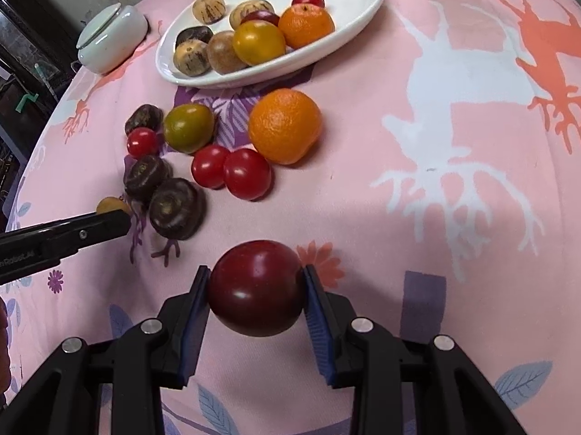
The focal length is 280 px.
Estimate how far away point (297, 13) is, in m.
0.179
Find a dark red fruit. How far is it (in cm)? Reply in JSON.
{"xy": [257, 282], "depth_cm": 10.0}
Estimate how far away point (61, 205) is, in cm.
30.2
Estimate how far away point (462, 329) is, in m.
0.103
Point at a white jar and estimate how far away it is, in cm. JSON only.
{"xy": [111, 37], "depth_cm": 34.8}
